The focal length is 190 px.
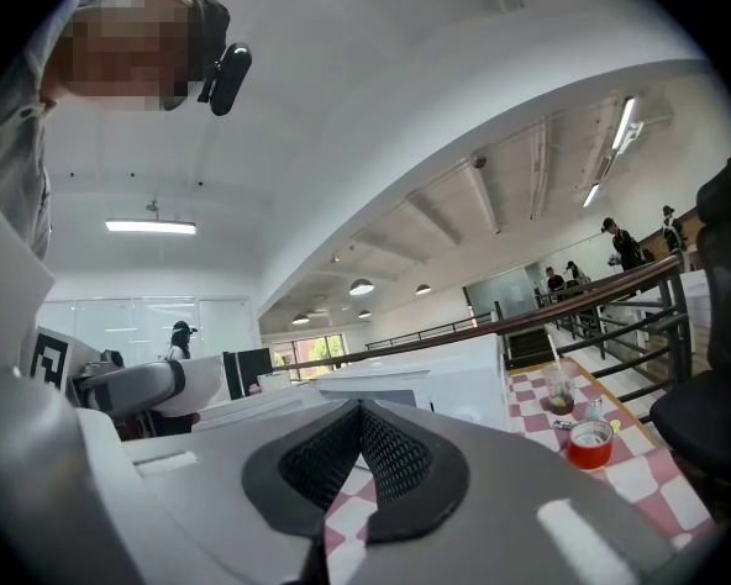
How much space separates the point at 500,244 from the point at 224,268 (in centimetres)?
719.0

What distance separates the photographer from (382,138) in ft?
4.741

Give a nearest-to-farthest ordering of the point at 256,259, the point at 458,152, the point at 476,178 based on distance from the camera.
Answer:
the point at 458,152
the point at 476,178
the point at 256,259

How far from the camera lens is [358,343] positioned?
5.757 meters

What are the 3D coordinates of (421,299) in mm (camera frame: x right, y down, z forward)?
(1878, 218, 6088)

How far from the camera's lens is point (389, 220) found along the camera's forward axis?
4.304m

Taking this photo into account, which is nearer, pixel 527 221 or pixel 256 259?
pixel 256 259

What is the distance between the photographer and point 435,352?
421 millimetres

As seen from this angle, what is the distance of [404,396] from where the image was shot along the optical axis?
1.674ft

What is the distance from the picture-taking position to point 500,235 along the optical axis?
4.900m

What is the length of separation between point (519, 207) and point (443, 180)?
3.094 meters

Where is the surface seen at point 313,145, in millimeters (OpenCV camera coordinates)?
(-706, -2038, 2160)

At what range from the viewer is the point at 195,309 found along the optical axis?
8.638 feet

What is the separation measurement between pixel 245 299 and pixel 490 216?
6.369 m

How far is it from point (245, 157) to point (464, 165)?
3413 mm

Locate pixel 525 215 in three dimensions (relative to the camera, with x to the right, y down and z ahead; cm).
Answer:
(500.5, -248.9, 463.5)

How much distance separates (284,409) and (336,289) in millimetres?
5916

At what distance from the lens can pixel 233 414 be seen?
0.295 metres

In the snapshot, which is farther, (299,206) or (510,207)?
(510,207)

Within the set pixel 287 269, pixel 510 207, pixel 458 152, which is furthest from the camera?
pixel 510 207

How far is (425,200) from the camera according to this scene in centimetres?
386.5

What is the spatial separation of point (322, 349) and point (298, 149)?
5295mm

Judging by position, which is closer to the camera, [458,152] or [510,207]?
[458,152]
